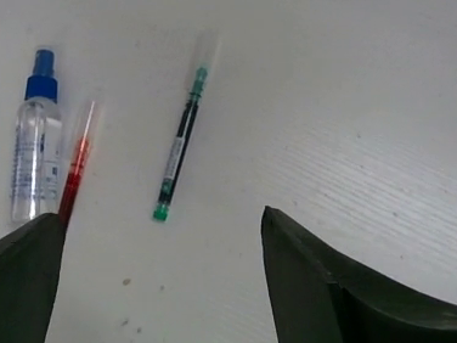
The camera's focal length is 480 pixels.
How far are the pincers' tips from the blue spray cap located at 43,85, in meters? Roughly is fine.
It's 0.22 m.
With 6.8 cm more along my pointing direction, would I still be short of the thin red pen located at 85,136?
Yes
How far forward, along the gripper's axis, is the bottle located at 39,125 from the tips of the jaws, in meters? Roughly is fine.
Approximately 0.15 m.
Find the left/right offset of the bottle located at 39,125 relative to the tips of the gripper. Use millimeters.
Estimate: 90 mm left.
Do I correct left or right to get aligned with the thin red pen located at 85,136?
Confirmed: left.
